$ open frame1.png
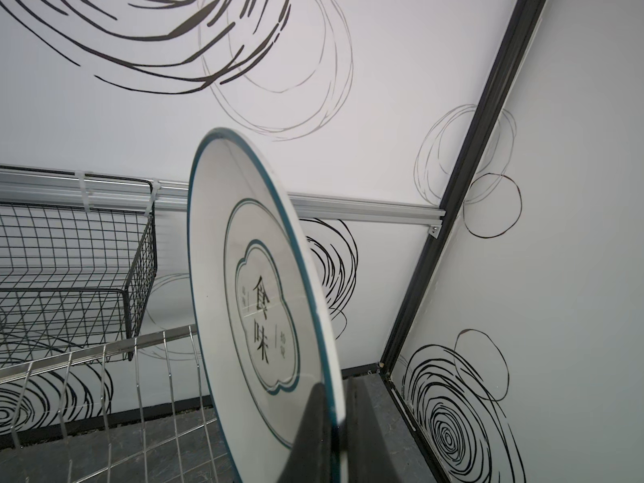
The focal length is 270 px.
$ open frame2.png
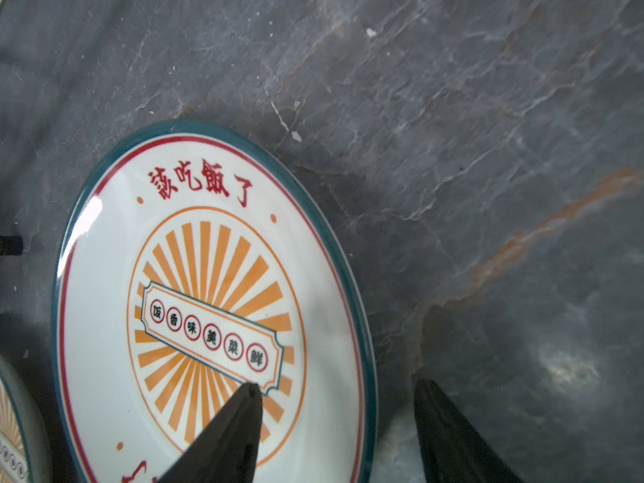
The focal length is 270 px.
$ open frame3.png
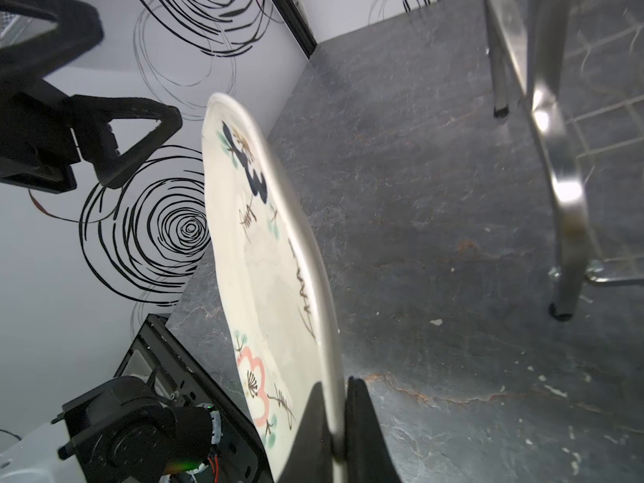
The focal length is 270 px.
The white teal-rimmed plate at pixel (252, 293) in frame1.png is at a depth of 164mm.
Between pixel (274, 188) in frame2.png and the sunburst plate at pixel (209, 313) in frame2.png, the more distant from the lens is the sunburst plate at pixel (209, 313) in frame2.png.
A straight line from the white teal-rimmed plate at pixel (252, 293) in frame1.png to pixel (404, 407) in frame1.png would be 678mm long.
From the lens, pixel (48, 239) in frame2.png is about 222mm away.
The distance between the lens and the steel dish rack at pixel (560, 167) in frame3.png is 125mm.
